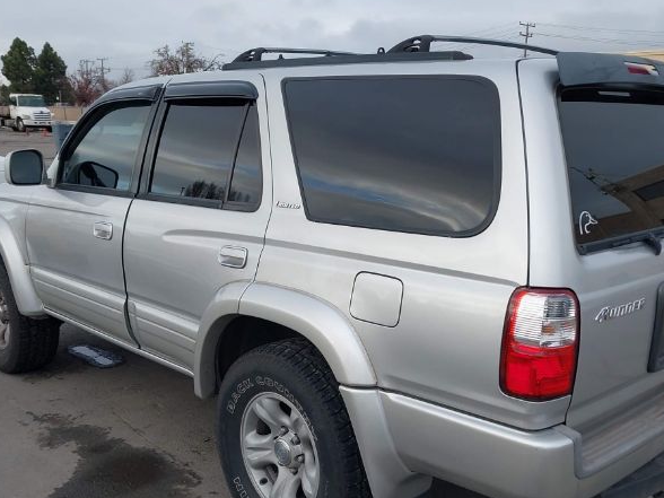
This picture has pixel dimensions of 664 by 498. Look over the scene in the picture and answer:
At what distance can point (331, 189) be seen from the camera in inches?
106

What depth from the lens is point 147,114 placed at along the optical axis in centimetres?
374

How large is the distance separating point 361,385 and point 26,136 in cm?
4434

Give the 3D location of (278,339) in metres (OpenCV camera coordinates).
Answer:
(-0.23, 0.39, 3.06)

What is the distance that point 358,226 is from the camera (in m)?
2.53

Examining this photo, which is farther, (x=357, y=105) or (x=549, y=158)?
(x=357, y=105)

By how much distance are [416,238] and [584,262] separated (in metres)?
0.54

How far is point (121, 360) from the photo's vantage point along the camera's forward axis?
16.8 feet

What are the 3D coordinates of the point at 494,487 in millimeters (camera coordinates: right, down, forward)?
(503, 739, 2142)

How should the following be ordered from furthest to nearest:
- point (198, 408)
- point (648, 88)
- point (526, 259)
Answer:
point (198, 408) → point (648, 88) → point (526, 259)

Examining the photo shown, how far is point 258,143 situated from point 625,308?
1610 millimetres

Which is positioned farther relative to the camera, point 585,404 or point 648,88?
point 648,88

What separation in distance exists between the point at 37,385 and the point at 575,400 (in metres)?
3.78

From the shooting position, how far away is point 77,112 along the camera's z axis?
177ft

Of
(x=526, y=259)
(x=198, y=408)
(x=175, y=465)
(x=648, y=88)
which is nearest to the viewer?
(x=526, y=259)

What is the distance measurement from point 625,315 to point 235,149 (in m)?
1.76

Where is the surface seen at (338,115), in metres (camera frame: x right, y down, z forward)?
(0.03, -0.51, 2.75)

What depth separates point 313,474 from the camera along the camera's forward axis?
267 cm

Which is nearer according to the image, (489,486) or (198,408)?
(489,486)

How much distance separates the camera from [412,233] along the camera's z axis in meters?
2.35

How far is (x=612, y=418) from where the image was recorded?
2338mm

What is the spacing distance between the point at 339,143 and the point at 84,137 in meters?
2.17

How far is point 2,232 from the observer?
464 centimetres
